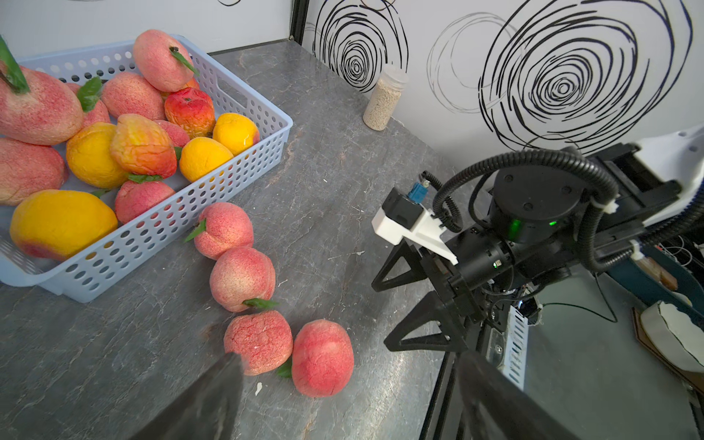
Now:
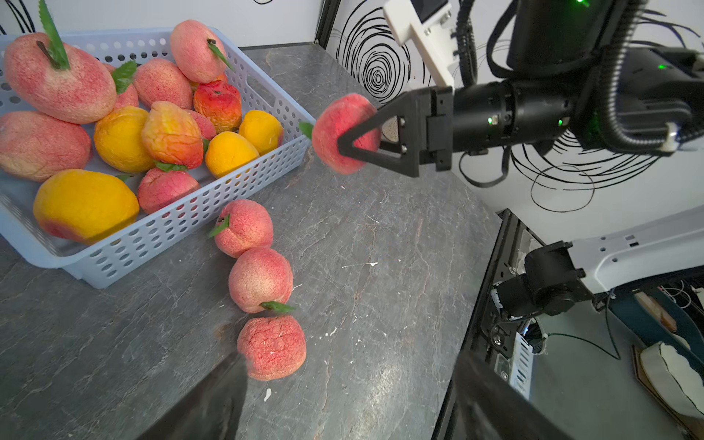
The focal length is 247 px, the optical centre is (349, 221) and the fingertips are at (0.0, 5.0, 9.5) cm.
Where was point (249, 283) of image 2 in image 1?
[228, 282]
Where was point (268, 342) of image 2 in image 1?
[252, 337]
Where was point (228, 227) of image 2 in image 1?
[205, 230]
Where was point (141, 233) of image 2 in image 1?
[117, 244]
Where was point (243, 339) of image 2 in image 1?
[227, 337]
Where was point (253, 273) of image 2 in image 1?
[231, 272]
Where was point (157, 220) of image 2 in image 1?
[131, 231]
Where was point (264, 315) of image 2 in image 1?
[248, 312]
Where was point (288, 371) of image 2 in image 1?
[275, 363]
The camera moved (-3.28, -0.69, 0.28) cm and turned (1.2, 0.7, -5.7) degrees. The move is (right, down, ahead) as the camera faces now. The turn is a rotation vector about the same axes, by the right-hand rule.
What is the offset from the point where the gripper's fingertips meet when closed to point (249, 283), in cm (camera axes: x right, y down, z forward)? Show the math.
In image 1: (228, 282)
Lens distortion: small
With the camera's turn undone = (228, 282) rotated by (-1.2, -0.7, 5.7) degrees = (218, 275)
Parallax in x = 218 - 249 = -31 px
Pixels from centre = 218 - 349 = -131 px
Depth = (focal length · move right - pixels from centre · move ahead) / parallax = (247 · (-3.28) - (-131) · 0.28) / (-31) = (-810.16 - (-36.68)) / (-31) = -773.48 / (-31) = 25.0 cm
Right of the camera ≈ -10.1 cm
Down from the camera ≈ 5.8 cm
Offset = (right, down, depth) - fingertips = (-10.1, 5.8, 25.0) - (0.0, 5.0, 9.5) = (-10.1, 0.8, 15.5) cm
Between the fingers? no
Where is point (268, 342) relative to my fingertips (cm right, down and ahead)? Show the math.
In image 1: (252, 337)
Lens distortion: small
With the camera's turn undone = (252, 337) rotated by (-1.2, -0.7, 5.7) degrees = (236, 333)
Parallax in x = 236 - 268 = -32 px
Pixels from centre = 236 - 349 = -113 px
Depth = (focal length · move right - pixels from centre · move ahead) / parallax = (247 · (-3.28) - (-113) · 0.28) / (-32) = (-810.16 - (-31.64)) / (-32) = -778.52 / (-32) = 24.3 cm
Right of the camera ≈ -8.0 cm
Down from the camera ≈ 11.1 cm
Offset = (right, down, depth) - fingertips = (-8.0, 11.1, 24.3) - (0.0, 5.0, 9.5) = (-8.0, 6.1, 14.8) cm
Between the fingers? no
